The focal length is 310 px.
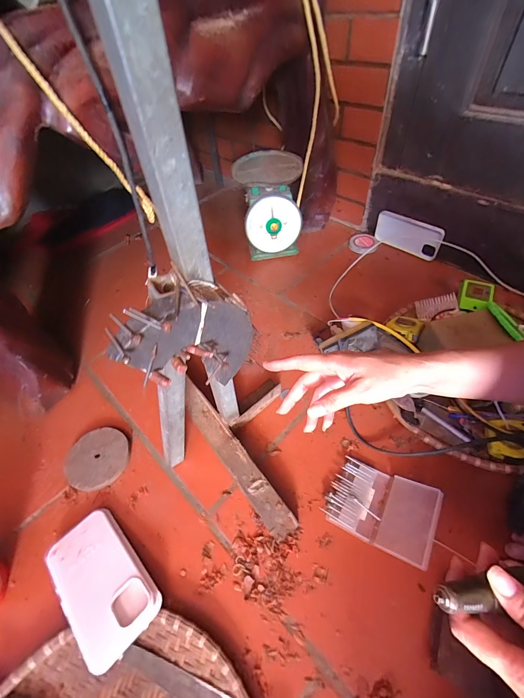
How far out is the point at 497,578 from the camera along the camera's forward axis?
210 mm

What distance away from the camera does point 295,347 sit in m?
0.61

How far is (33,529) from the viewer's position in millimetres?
461

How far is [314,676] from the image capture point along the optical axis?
0.34 m

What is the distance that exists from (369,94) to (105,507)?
1.02 metres

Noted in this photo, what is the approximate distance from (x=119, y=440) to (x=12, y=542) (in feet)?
0.63

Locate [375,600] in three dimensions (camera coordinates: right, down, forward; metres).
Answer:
(0.139, 0.309, 0.380)

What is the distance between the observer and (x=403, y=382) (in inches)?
12.15

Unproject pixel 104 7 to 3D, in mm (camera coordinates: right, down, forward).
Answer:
(-70, -151, 137)

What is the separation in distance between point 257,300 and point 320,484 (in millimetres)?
399

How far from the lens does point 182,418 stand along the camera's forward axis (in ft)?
1.34

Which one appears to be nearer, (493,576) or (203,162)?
(493,576)

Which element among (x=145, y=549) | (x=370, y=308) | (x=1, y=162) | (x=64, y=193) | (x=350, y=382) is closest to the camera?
(x=350, y=382)

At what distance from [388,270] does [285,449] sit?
1.636 ft

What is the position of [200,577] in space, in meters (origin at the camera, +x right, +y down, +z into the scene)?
(-0.081, 0.301, 0.407)

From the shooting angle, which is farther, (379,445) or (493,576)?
(379,445)

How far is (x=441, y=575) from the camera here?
1.270 ft

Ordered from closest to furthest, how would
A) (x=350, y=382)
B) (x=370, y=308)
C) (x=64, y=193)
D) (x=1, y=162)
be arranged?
(x=350, y=382) → (x=1, y=162) → (x=370, y=308) → (x=64, y=193)

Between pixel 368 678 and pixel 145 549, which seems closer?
pixel 368 678

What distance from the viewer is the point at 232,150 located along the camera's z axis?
3.297 feet

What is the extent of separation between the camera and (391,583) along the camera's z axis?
387 mm

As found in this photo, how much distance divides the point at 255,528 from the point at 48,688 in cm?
28.0

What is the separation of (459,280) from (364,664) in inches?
27.09
